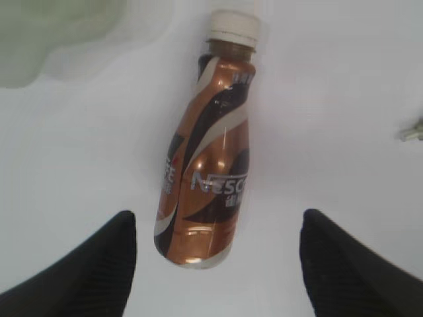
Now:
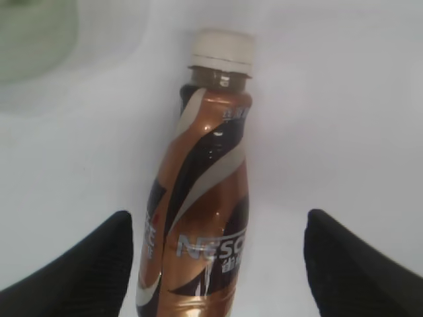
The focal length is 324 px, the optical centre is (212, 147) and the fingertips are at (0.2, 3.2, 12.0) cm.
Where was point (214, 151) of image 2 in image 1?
[223, 107]
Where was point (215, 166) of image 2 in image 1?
[223, 119]
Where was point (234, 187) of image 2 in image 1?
[238, 139]
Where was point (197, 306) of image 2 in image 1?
[204, 231]
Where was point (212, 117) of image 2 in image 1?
[223, 80]
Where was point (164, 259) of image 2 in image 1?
[181, 192]
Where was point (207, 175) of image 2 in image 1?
[217, 125]
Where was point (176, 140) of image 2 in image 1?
[194, 99]
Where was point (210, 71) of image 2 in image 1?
[224, 44]
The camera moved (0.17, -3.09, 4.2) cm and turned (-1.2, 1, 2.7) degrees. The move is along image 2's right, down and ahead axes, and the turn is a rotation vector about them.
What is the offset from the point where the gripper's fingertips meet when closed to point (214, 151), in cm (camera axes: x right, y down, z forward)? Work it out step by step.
In image 1: (223, 107)
Lens distortion: small
Without the rotation = (223, 107) rotated by (1.2, -1, -2.7) degrees = (215, 100)
Disparity in y = 100 - 151 = -51 px
Pixels from centre = 100 - 147 = -47 px
Depth = (focal length · move down - pixels from centre · move ahead) / disparity = (324 · (-3.09) - (-47) · 4.2) / (-51) = (-1001.16 - (-197.4)) / (-51) = -803.76 / (-51) = 15.8 cm
Right of the camera = (x - centre x) · depth / focal length = (214 - 212) · 15.8 / 324 = 0.1 cm
Down from the camera = (y - centre y) · depth / focal length = (151 - 147) · 15.8 / 324 = 0.2 cm
Offset = (right, down, depth) - fingertips = (0.1, 0.2, 15.8) - (0.2, 3.2, 12.0) = (-0.1, -3.0, 3.8) cm
If I closed now, would that point be between the fingertips? no
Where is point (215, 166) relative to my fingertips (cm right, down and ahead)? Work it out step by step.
In image 1: (223, 119)
Lens distortion: small
Without the rotation = (223, 119) rotated by (1.2, -1, -2.7) degrees = (216, 112)
Disparity in y = 112 - 166 = -54 px
Pixels from centre = 112 - 147 = -35 px
Depth = (focal length · move down - pixels from centre · move ahead) / disparity = (324 · (-3.09) - (-35) · 4.2) / (-54) = (-1001.16 - (-147)) / (-54) = -854.16 / (-54) = 15.8 cm
Right of the camera = (x - centre x) · depth / focal length = (215 - 212) · 15.8 / 324 = 0.1 cm
Down from the camera = (y - centre y) · depth / focal length = (166 - 147) · 15.8 / 324 = 0.9 cm
Offset = (right, down, depth) - fingertips = (0.1, 0.9, 15.8) - (0.2, 3.2, 12.0) = (-0.1, -2.3, 3.8) cm
If I closed now, would that point be between the fingertips? no
